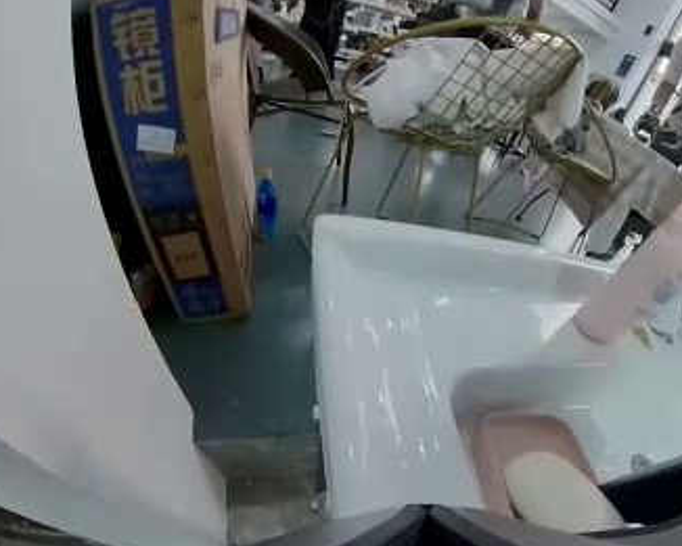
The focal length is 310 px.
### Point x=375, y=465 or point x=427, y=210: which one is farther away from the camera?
Point x=427, y=210.

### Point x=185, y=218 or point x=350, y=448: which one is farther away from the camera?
Point x=185, y=218.

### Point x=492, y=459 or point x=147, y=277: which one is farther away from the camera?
Point x=147, y=277.

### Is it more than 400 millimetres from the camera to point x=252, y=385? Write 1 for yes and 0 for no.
1

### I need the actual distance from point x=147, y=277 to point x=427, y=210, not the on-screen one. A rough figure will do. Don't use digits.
One thousand two hundred seven millimetres.

